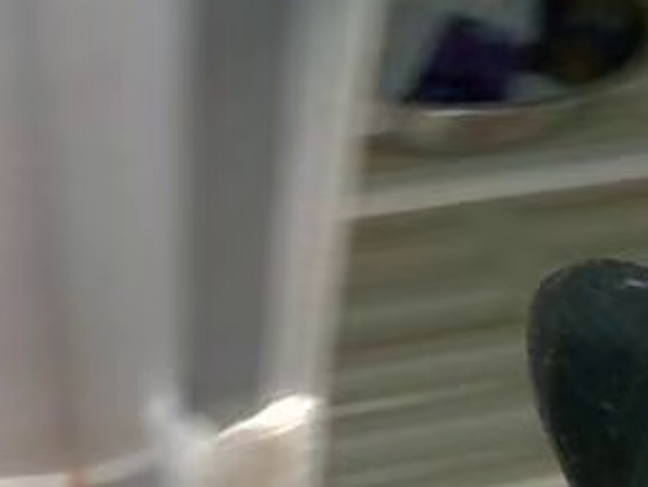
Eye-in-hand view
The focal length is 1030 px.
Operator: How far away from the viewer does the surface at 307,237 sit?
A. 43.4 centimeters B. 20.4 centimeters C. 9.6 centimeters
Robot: B
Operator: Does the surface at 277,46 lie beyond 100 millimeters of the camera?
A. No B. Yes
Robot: B
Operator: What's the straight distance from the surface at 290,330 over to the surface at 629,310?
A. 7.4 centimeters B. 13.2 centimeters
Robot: B
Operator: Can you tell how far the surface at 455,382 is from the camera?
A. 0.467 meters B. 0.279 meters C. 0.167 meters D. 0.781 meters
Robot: A
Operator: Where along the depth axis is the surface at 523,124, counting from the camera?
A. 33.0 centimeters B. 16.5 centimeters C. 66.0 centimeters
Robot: A
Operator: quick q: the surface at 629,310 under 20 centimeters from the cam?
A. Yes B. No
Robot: A
